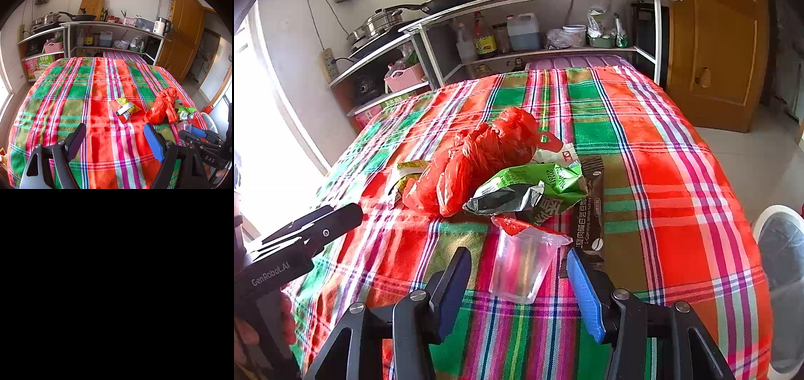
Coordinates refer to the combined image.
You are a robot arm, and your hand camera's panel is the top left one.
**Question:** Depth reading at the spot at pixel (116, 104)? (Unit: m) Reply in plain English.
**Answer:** Approximately 0.171m.

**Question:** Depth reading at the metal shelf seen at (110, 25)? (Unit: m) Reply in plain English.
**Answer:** Approximately 0.626m.

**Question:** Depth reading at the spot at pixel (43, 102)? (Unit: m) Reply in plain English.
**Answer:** Approximately 0.157m.

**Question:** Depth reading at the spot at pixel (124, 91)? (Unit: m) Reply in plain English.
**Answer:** Approximately 0.228m.

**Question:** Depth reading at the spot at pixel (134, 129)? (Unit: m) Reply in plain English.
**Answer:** Approximately 0.152m.

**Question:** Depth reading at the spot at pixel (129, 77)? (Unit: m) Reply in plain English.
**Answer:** Approximately 0.282m.

